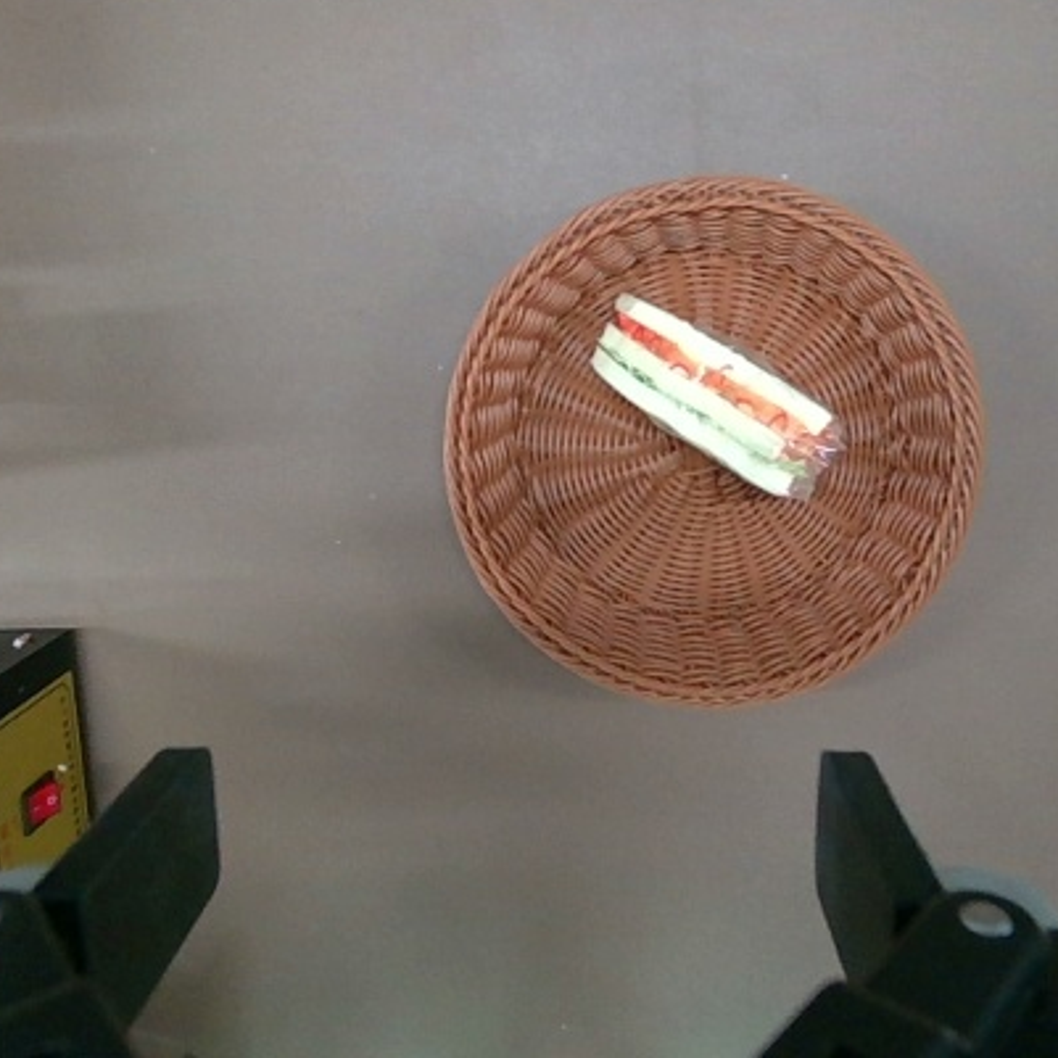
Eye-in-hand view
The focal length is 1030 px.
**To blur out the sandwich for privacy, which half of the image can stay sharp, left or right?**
left

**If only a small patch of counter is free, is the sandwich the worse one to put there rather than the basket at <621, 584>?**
no

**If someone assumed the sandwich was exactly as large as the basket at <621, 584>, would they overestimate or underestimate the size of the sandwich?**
overestimate

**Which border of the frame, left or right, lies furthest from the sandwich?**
left

